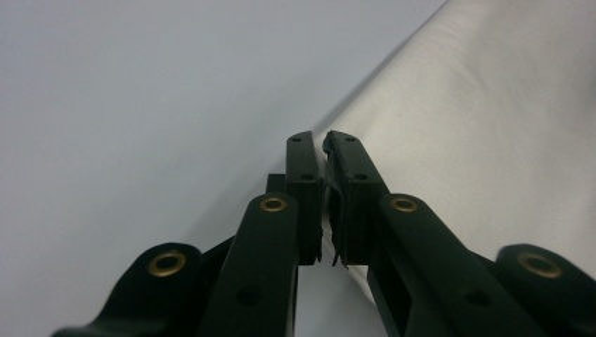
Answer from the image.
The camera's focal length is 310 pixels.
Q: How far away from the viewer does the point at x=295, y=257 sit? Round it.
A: 6 cm
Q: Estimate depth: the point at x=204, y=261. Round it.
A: 6 cm
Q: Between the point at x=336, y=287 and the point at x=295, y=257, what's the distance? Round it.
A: 8 cm
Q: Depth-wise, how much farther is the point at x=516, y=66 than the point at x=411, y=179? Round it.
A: 4 cm
